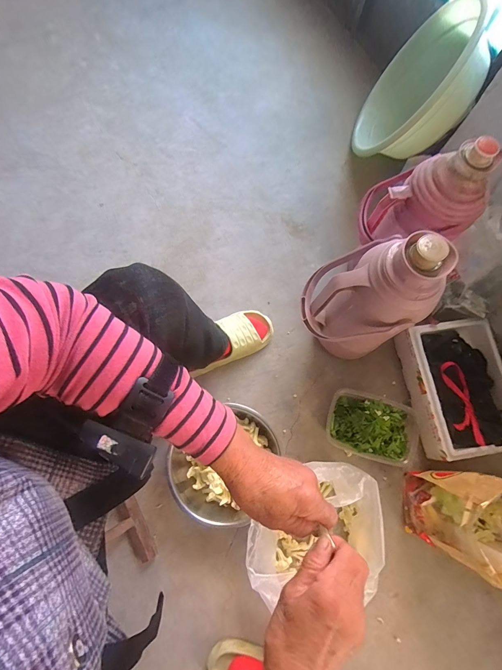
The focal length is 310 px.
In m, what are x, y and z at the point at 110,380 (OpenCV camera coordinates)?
(-0.124, 0.041, 0.272)

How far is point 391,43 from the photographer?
98.2 centimetres

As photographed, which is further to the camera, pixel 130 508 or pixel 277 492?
pixel 130 508

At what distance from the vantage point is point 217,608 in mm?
619

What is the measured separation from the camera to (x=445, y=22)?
0.850 metres

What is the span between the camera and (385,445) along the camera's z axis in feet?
2.335

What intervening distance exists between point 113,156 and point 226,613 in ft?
3.907

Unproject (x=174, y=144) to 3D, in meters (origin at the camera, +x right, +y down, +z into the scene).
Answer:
(-0.223, -0.544, 0.958)

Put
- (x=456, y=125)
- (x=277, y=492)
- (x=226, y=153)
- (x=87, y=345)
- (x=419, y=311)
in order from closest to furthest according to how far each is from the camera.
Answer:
1. (x=87, y=345)
2. (x=277, y=492)
3. (x=419, y=311)
4. (x=456, y=125)
5. (x=226, y=153)

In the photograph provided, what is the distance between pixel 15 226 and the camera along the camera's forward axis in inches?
35.39

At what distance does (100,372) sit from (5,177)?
0.999 metres

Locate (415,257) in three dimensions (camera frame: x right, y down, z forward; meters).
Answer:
(0.242, -0.110, 0.479)

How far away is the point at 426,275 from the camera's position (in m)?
0.486

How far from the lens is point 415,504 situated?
64.8 cm

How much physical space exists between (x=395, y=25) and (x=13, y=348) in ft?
4.188

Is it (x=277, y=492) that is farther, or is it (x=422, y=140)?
(x=422, y=140)

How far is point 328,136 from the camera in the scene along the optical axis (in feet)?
3.350

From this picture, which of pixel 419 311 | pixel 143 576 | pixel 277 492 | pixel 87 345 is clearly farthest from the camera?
pixel 143 576

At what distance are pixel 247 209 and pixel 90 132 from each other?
1.743 ft

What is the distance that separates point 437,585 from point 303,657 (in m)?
0.631

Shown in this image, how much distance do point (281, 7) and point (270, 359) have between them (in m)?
1.220

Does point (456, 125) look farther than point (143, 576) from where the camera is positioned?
Yes

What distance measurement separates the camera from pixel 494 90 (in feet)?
2.425
